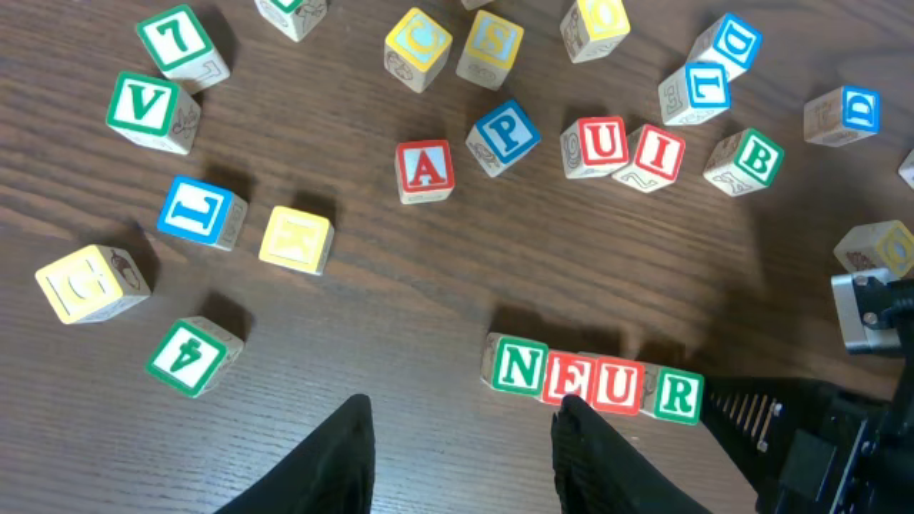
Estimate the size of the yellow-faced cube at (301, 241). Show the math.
Actual span ≈ 3.3 cm
Edge pixels: (266, 231), (328, 249)
Span in pixels = √((328 - 266)² + (249 - 231)²) = 65 px
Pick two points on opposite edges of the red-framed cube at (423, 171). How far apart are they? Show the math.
Actual span ≈ 3.1 cm
Edge pixels: (397, 175), (451, 168)
Span in pixels = √((451 - 397)² + (175 - 168)²) = 54 px
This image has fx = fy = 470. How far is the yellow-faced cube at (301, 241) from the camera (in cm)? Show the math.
Distance = focal length · actual span / span in pixels = 470 · 3.3 / 65 = 23.9 cm
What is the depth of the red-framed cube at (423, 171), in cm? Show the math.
Distance = focal length · actual span / span in pixels = 470 · 3.1 / 54 = 27.0 cm
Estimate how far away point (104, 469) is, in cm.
24.8
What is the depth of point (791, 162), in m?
0.339
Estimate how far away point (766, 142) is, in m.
0.302
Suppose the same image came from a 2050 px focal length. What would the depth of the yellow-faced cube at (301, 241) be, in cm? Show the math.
Distance = focal length · actual span / span in pixels = 2050 · 3.3 / 65 = 104.1 cm
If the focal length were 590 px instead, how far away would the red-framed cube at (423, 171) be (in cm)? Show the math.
Distance = focal length · actual span / span in pixels = 590 · 3.1 / 54 = 33.9 cm
